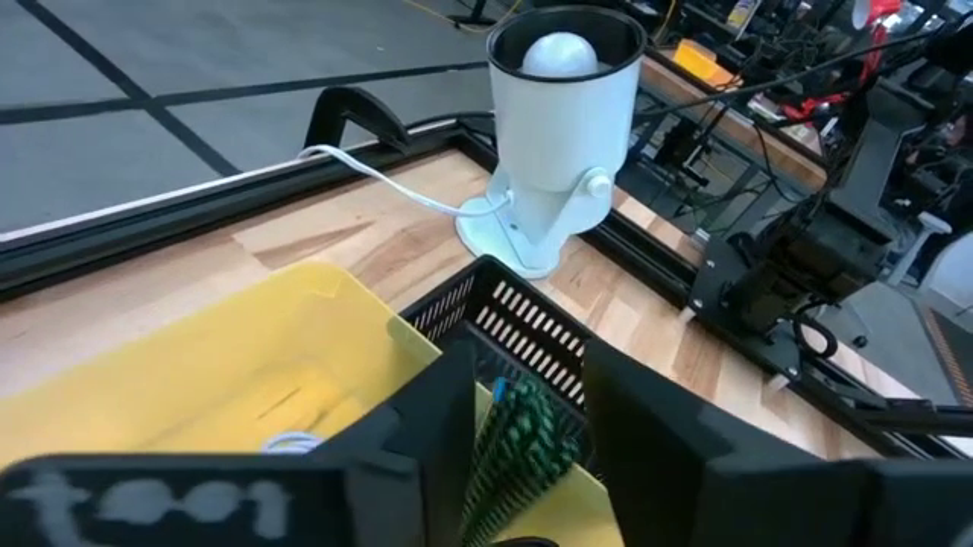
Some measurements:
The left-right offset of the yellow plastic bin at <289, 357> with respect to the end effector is 11.8 cm left.
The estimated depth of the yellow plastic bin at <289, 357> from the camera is 26.3 cm.
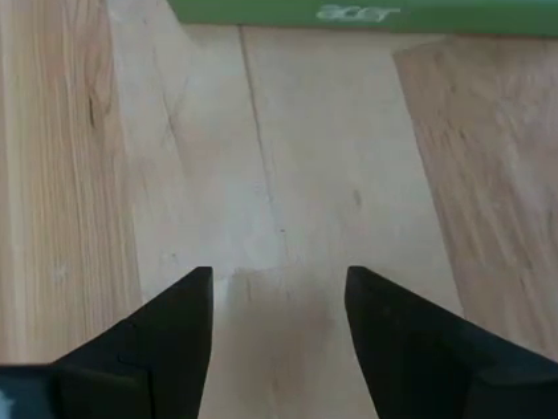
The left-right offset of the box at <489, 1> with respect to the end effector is 5.4 cm right.
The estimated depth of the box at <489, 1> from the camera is 11.2 cm.
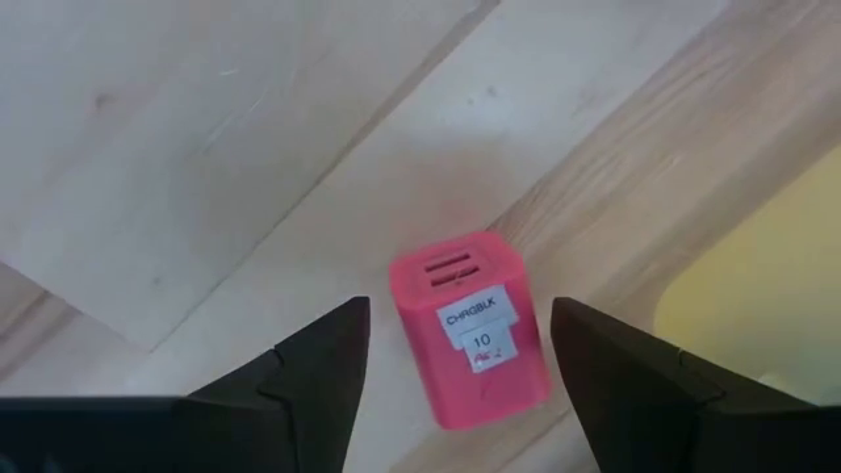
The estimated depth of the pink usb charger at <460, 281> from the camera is 10.2 cm.
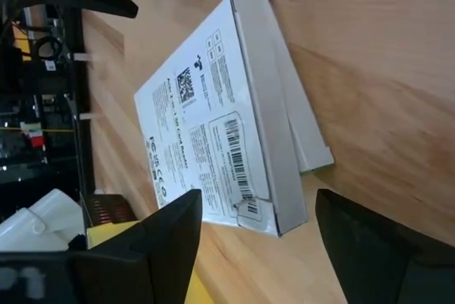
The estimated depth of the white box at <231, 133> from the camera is 10.3 cm.
